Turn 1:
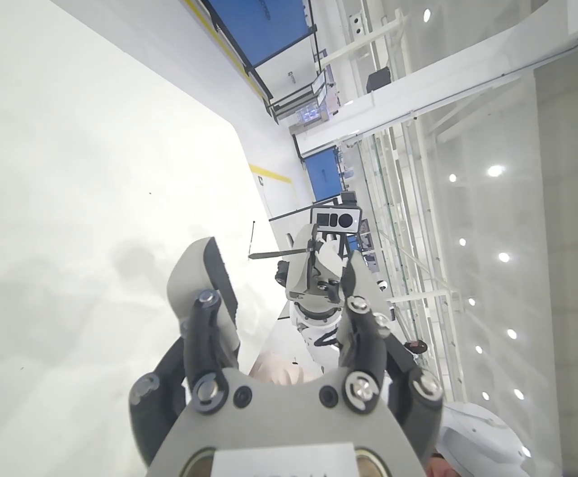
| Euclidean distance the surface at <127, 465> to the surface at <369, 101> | 3.9 m |
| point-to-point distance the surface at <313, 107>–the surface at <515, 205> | 3.1 m |
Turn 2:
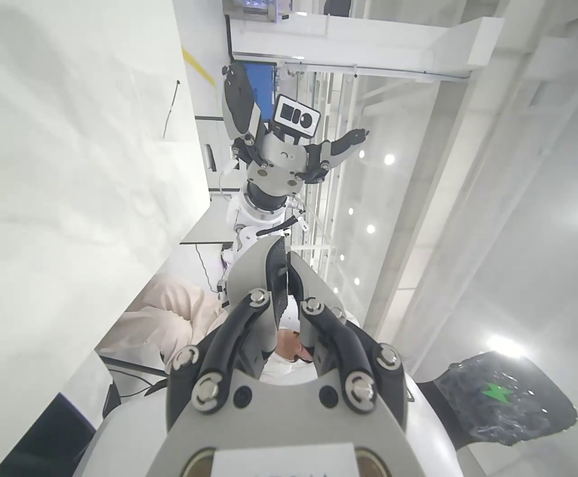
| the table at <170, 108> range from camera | 0.4 m |
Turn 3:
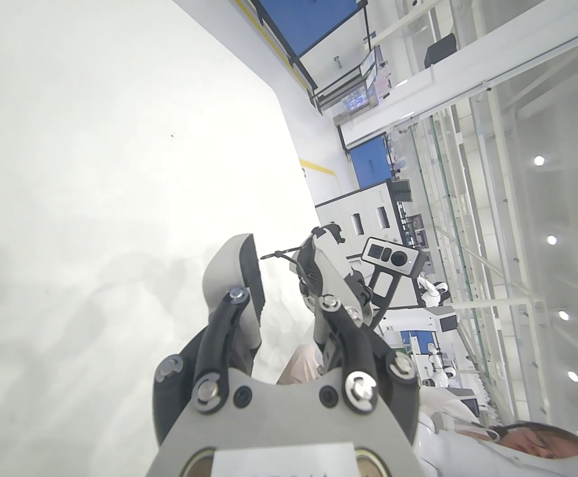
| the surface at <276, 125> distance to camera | 0.5 m |
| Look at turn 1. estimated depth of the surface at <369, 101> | 2.9 m |
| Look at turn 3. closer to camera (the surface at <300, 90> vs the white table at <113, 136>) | The white table at <113, 136> |
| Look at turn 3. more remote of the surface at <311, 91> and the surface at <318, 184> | The surface at <311, 91> |
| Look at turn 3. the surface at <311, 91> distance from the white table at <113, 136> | 3.6 m |
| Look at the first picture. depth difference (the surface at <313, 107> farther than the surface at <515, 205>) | 0.9 m |
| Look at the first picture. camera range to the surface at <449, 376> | 4.3 m |
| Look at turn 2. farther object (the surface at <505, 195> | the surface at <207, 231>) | The surface at <505, 195> |
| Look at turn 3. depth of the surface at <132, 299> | 0.2 m |
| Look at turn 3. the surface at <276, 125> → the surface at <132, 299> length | 0.5 m |
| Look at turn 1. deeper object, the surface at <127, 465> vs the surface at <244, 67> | The surface at <244, 67> |
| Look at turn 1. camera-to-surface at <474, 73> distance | 2.1 m |
